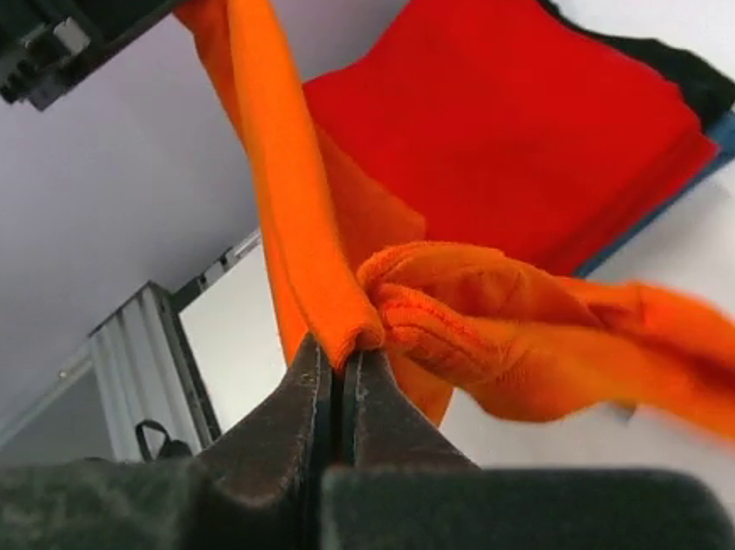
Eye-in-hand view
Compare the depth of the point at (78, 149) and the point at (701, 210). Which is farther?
The point at (78, 149) lies farther out.
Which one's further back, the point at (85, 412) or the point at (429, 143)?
Looks like the point at (85, 412).
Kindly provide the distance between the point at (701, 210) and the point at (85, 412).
Close to 23.1 inches.
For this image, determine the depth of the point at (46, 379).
The camera is 28.8 inches from the point at (46, 379).
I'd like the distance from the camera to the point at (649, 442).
Depth: 15.5 inches.
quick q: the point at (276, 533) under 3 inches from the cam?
yes
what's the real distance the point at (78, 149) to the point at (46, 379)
Roughly 11.2 inches in a straight line.
